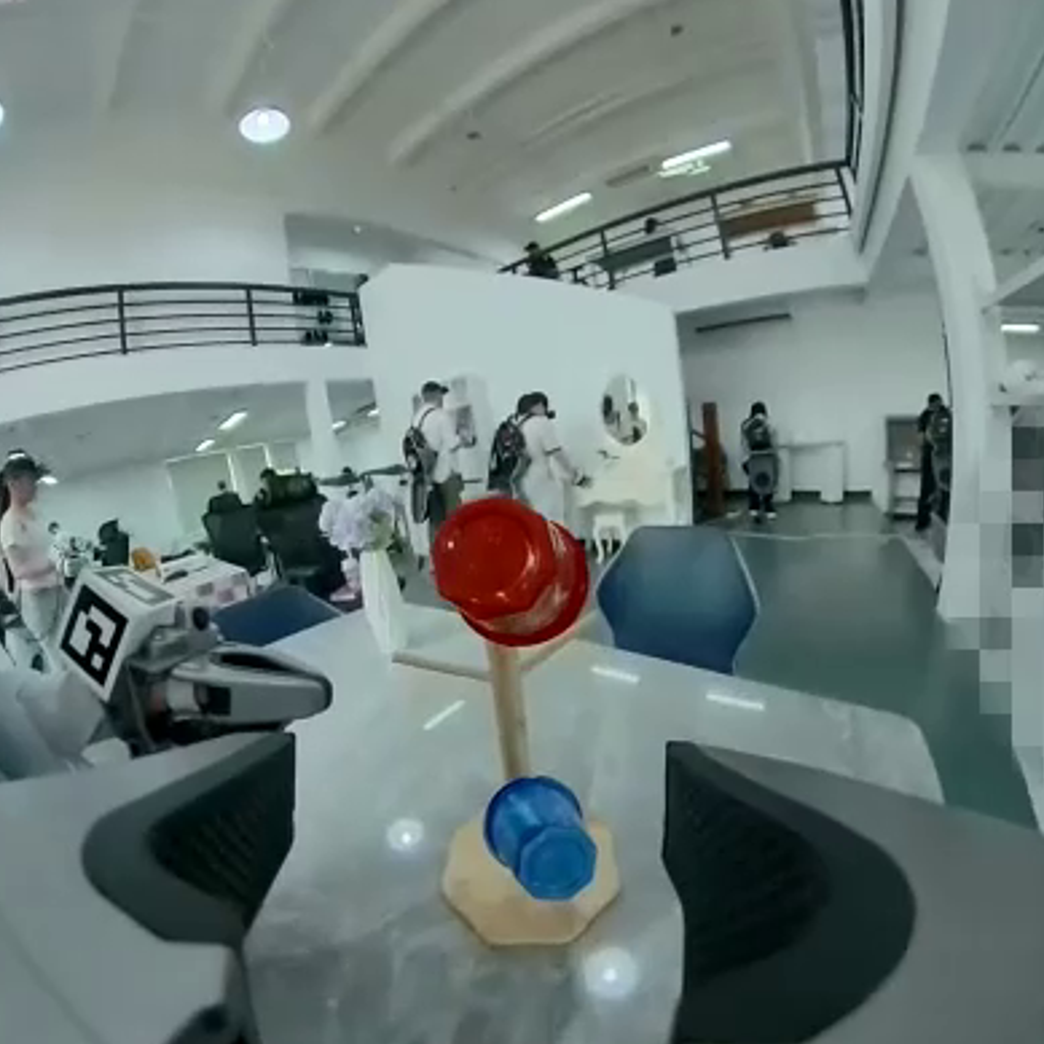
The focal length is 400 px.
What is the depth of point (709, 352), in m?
4.426
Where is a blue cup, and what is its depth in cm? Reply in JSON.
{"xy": [535, 822], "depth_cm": 22.1}
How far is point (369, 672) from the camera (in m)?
0.733
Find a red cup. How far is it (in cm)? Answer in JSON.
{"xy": [516, 575], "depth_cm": 14.5}
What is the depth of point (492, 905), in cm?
27.4
